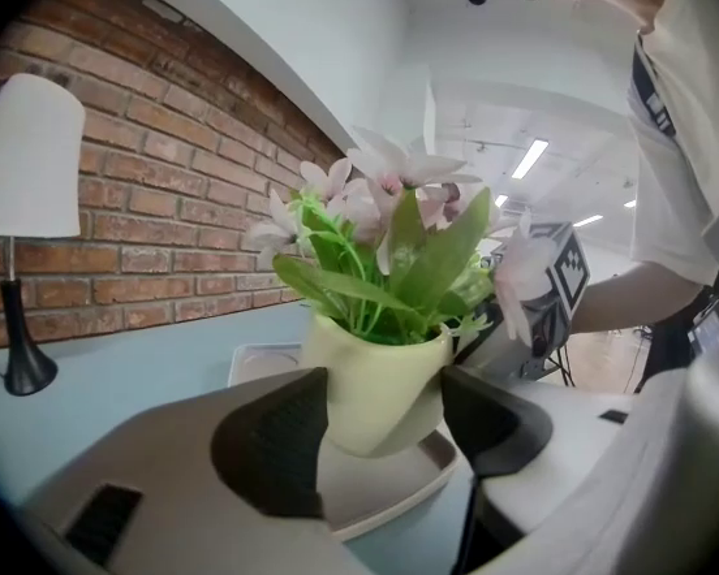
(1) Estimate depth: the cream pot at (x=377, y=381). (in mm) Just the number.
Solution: 84
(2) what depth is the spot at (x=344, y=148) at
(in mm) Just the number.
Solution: 685
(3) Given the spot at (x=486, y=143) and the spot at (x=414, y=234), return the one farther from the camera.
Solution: spot at (x=486, y=143)
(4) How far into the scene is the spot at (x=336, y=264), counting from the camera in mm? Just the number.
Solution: 101
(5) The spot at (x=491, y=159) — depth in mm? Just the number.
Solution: 2388
